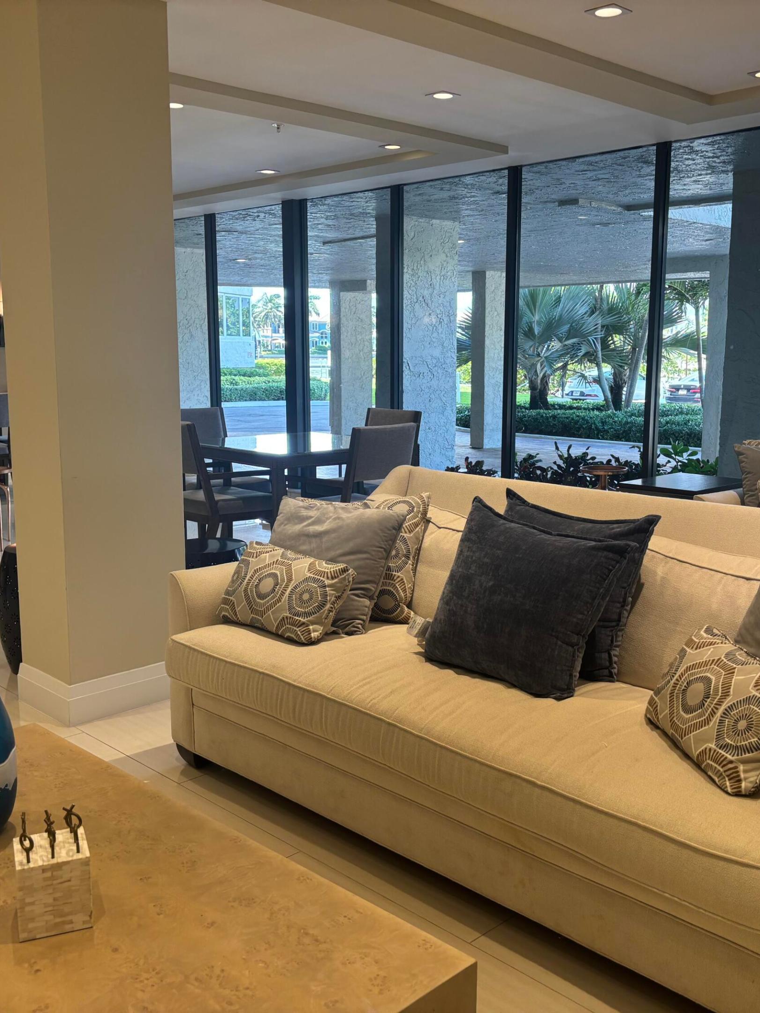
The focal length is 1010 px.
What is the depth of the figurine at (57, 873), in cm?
165.0
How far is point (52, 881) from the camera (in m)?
1.594
